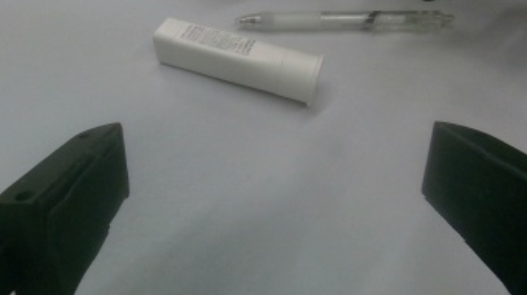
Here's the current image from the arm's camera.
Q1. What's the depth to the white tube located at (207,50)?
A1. around 17.1 centimetres

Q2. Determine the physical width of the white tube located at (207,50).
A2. around 2.3 centimetres

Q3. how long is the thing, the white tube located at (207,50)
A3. around 8.8 centimetres

